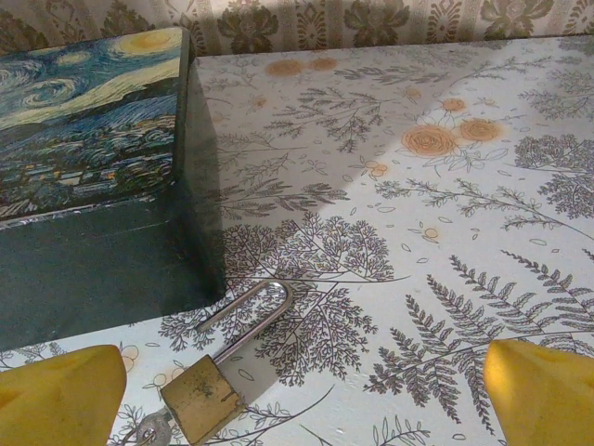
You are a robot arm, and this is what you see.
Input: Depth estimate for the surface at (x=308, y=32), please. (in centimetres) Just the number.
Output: 40.6
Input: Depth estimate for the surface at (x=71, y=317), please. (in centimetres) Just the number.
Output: 17.9
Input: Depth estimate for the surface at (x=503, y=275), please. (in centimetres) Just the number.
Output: 19.5
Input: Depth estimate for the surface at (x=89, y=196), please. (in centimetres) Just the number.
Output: 13.5
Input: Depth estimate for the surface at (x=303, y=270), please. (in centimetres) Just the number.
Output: 20.8
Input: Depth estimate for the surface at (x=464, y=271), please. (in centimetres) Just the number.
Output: 19.9
